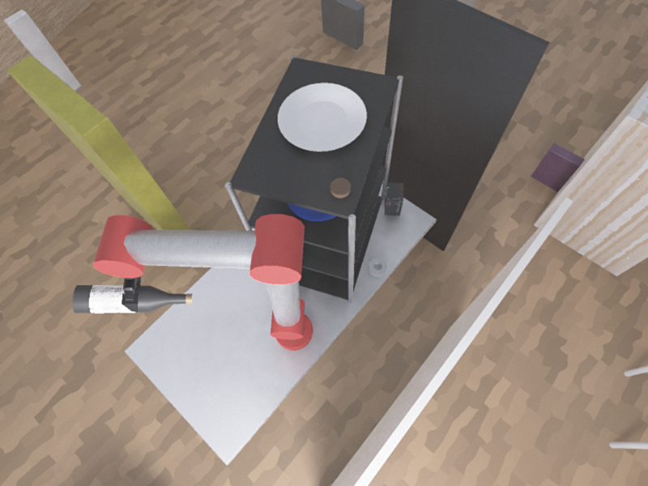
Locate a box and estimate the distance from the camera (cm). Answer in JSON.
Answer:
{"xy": [394, 198], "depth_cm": 153.1}

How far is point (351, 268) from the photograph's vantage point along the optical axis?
3.922 ft

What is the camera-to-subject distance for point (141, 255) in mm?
888

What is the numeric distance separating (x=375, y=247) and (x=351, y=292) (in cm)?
26.6

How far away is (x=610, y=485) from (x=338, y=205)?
81.89 inches

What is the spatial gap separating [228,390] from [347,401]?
979 millimetres

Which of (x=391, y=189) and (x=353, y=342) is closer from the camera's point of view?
(x=391, y=189)

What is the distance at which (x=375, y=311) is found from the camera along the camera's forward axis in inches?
94.08

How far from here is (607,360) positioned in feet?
7.236

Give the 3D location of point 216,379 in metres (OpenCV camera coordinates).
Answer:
(-0.365, 0.465, 1.401)

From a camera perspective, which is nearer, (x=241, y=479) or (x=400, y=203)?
(x=400, y=203)

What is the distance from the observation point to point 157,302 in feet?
3.812

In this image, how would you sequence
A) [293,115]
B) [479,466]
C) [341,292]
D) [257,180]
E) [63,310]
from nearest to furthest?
1. [257,180]
2. [293,115]
3. [341,292]
4. [479,466]
5. [63,310]

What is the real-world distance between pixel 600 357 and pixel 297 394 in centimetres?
164.2

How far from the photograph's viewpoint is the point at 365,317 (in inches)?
93.54

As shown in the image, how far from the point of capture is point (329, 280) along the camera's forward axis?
4.996ft

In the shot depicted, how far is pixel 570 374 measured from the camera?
218.5cm

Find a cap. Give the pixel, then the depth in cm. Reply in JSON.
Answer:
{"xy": [340, 188], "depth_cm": 96.2}

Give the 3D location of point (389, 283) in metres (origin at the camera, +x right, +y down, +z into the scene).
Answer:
(0.390, 0.240, 2.461)

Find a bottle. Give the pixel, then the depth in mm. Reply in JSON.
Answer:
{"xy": [112, 299], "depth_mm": 1119}
